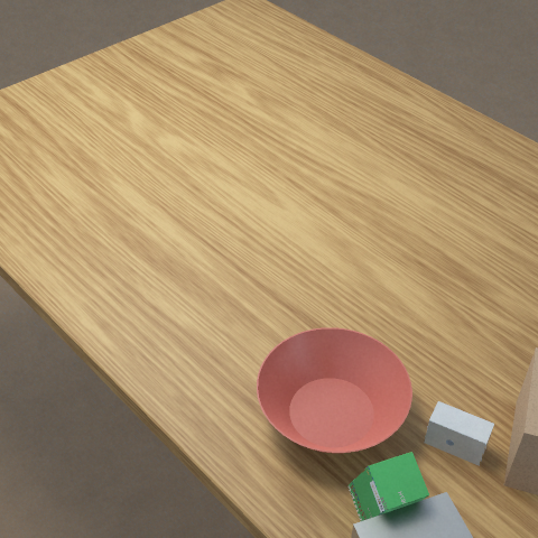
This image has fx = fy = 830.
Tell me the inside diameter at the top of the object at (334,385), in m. 0.166 m
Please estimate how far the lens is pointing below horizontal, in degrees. 44°
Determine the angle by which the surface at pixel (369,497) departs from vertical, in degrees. 0°
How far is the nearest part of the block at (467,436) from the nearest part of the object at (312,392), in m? 0.024 m
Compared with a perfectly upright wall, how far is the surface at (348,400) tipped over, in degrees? 90°
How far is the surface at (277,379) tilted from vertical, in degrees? 38°
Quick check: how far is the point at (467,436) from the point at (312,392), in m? 0.184 m
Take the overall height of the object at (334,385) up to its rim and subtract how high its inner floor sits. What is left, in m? 0.047 m
